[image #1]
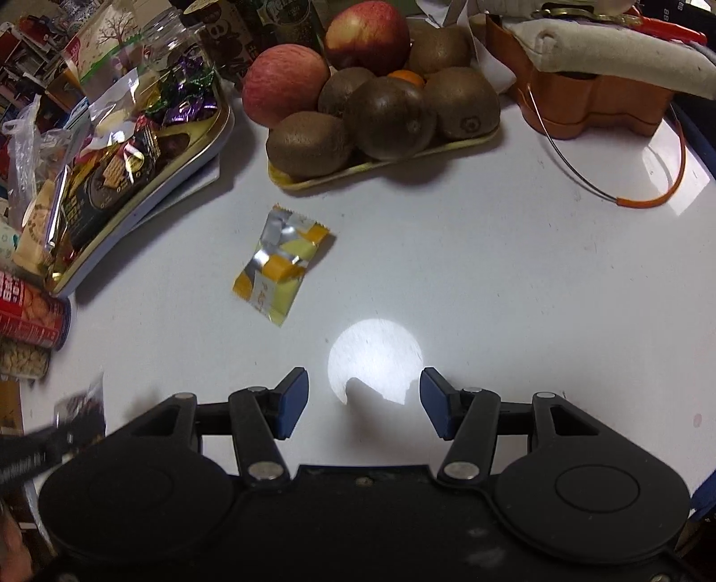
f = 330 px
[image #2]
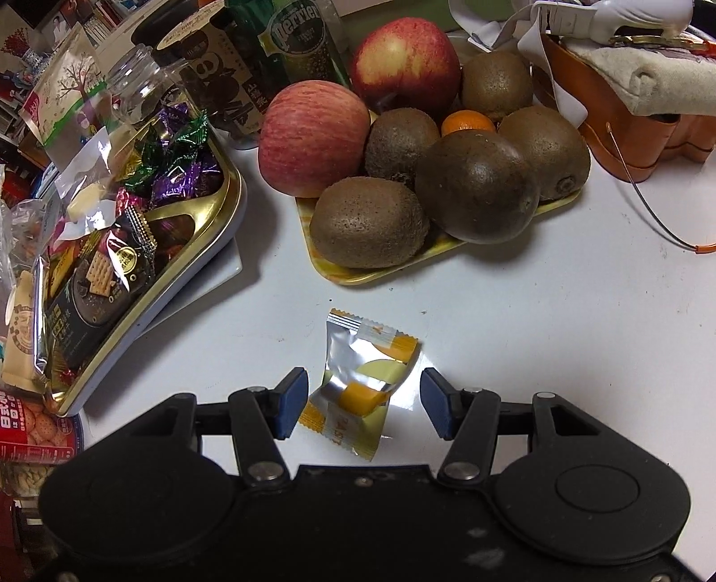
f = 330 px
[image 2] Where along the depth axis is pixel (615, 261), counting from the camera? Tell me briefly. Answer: About 168 mm.
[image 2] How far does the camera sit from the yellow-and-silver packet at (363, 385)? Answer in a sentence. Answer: I'd say 173 mm.
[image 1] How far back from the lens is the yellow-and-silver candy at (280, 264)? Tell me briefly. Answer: About 222 mm.
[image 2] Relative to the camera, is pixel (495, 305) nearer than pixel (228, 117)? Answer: yes
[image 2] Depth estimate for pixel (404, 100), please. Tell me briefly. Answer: Estimated at 186 mm.
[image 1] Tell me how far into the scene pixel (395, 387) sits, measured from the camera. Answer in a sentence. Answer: I'd estimate 197 mm.
